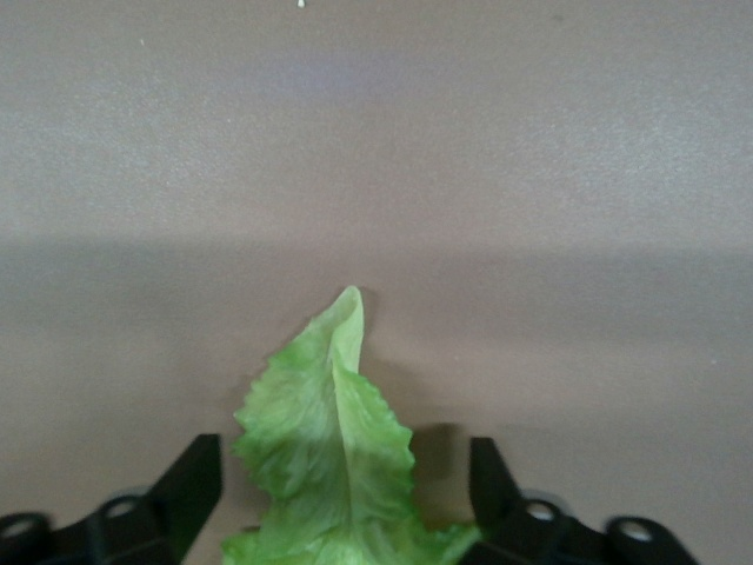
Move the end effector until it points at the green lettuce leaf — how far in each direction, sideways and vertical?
left by 0.3 inches and up by 0.3 inches

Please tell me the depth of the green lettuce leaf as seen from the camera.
6.0 inches

